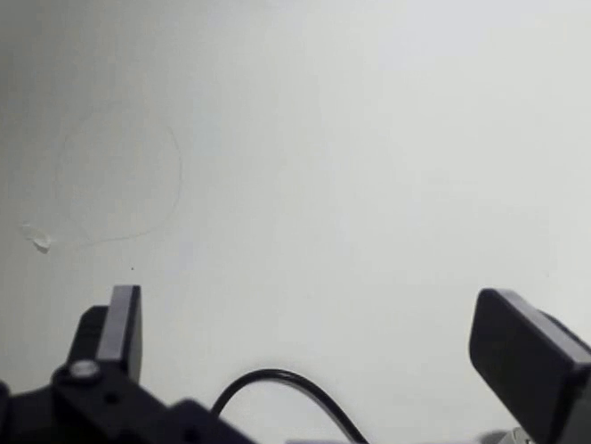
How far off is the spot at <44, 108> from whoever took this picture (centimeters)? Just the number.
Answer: 36.0
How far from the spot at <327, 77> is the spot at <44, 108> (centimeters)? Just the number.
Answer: 17.2
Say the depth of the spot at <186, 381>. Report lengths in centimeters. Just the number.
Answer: 43.5
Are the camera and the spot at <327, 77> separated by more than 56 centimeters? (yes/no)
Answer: No
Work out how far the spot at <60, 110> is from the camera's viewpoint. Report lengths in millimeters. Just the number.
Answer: 361
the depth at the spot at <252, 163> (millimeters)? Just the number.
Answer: 374
